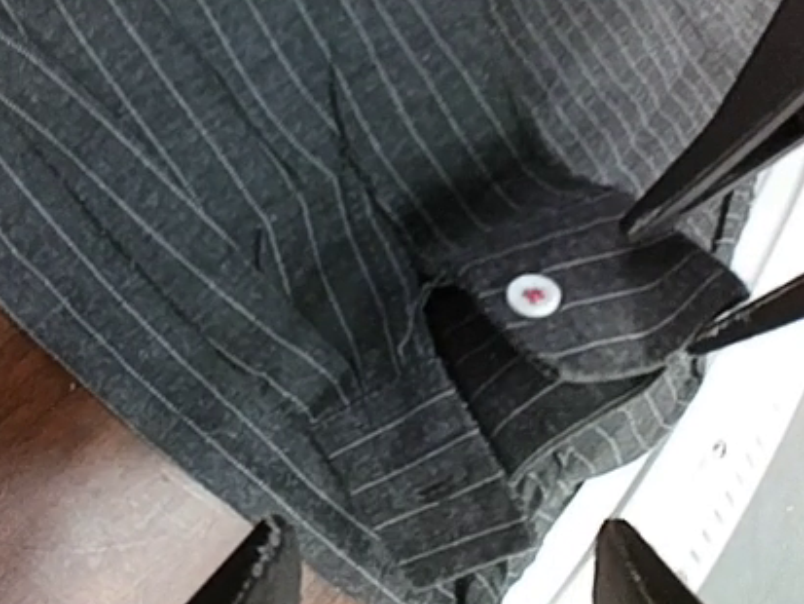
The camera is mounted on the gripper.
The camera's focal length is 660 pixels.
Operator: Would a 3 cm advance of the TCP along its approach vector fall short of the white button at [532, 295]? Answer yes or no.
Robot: yes
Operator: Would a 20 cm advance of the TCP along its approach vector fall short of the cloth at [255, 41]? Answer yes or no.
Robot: no
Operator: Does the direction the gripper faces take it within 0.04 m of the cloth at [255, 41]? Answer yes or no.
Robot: no
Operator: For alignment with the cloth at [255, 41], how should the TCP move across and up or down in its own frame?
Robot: 4.9 cm left; 6.1 cm up
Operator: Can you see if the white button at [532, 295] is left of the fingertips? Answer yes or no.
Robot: no
